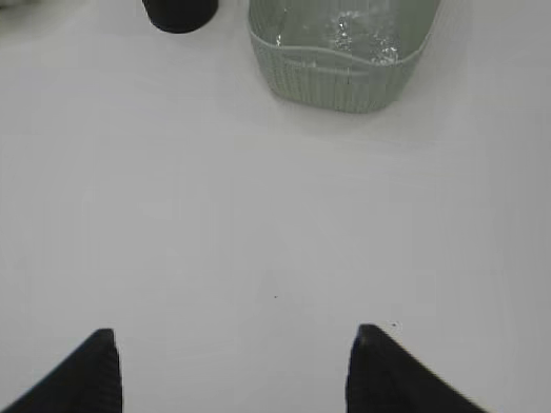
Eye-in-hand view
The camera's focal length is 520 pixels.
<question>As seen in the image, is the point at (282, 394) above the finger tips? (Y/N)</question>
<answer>N</answer>
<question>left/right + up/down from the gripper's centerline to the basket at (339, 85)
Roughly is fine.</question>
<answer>98 mm right / 5 mm up</answer>
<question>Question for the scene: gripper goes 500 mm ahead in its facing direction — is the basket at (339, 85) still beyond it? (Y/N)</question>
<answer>N</answer>
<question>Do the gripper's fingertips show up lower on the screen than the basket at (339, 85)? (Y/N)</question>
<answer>Y</answer>
